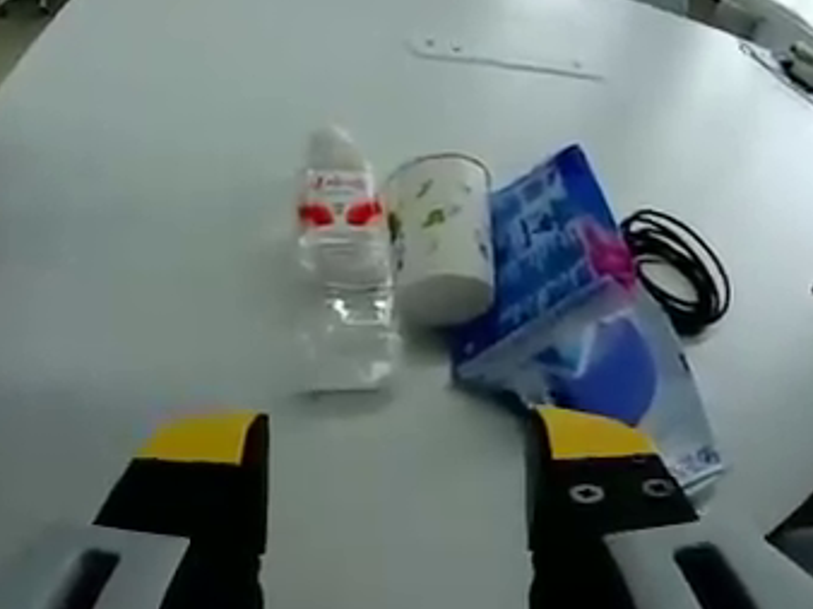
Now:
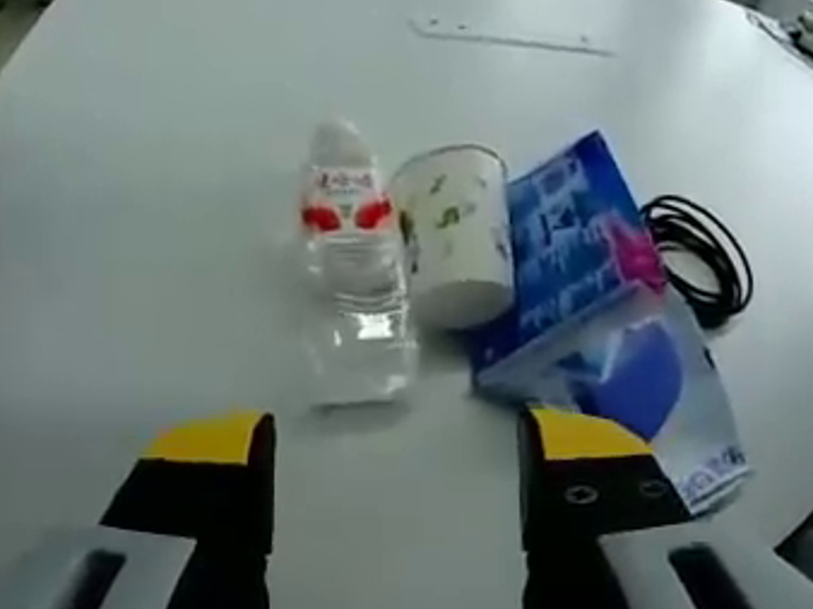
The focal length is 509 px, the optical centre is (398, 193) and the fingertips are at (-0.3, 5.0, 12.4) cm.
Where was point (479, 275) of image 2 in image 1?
[461, 270]
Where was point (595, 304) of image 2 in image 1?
[568, 298]
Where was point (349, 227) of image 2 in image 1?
[341, 223]
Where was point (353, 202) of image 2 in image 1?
[346, 201]
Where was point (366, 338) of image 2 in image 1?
[354, 324]
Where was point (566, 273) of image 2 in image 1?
[543, 272]
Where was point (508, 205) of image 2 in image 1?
[491, 211]
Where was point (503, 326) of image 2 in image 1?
[484, 323]
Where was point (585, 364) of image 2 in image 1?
[560, 358]
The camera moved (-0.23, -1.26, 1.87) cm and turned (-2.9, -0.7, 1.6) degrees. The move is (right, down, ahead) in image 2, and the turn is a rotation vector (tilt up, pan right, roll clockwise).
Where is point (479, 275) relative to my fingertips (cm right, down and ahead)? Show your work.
Match in image 1: (461, 270)
Lens distortion: small
With the camera's turn undone = (461, 270) rotated by (2.9, 0.7, -1.6) degrees = (469, 242)
Parallax in y = 242 − 275 = -33 px
Pixels from centre = 242 − 193 = 49 px
Depth = (focal length × move down − pixels from centre × move ahead) / parallax = (509 × (-1.26) − 49 × 1.87) / (-33) = (-641.34 − 91.63) / (-33) = -732.97 / (-33) = 22.2 cm
Right of the camera = (x − centre x) × depth / focal length = (479 − 398) × 22.2 / 509 = 3.5 cm
Down from the camera = (y − centre y) × depth / focal length = (275 − 193) × 22.2 / 509 = 3.6 cm
Offset = (right, down, depth) − fingertips = (3.5, 3.6, 22.2) − (-0.3, 5.0, 12.4) = (3.8, -1.4, 9.8) cm
If I closed now, would that point be between the fingertips? no
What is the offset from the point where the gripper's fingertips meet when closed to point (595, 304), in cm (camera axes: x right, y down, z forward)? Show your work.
Match in image 1: (568, 298)
Lens distortion: small
With the camera's turn undone = (568, 298) rotated by (2.9, 0.7, -1.6) degrees = (576, 267)
Parallax in y = 267 − 304 = -37 px
Pixels from centre = 267 − 193 = 74 px
Depth = (focal length × move down − pixels from centre × move ahead) / parallax = (509 × (-1.26) − 74 × 1.87) / (-37) = (-641.34 − 138.38) / (-37) = -779.72 / (-37) = 21.1 cm
Right of the camera ≈ 8.8 cm
Down from the camera ≈ 4.9 cm
Offset = (right, down, depth) − fingertips = (8.8, 4.9, 21.1) − (-0.3, 5.0, 12.4) = (9.1, -0.1, 8.7) cm
If I closed now, would that point be between the fingertips? no
